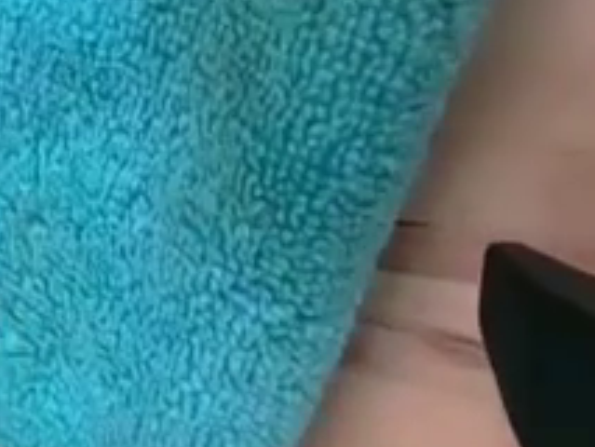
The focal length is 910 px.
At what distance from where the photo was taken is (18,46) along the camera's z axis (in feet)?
0.47

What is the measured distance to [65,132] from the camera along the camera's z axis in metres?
0.14

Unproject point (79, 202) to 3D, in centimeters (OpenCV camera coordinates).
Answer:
(-3.6, -0.4, 14.7)

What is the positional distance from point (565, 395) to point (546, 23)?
0.04 metres

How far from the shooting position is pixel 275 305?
0.448ft

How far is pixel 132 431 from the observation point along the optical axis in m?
0.16

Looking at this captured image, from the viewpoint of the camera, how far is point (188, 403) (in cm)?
15.0

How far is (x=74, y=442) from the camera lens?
0.534 feet

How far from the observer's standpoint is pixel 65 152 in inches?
5.74

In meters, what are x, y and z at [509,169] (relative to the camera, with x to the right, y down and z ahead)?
(0.027, -0.007, 0.122)

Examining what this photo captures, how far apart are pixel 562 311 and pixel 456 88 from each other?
0.124ft

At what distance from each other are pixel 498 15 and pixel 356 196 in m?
0.03

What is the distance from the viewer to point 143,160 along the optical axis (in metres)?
0.14

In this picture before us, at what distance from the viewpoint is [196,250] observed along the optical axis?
0.458 ft

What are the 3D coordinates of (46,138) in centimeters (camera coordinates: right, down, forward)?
(-4.2, -1.4, 14.6)
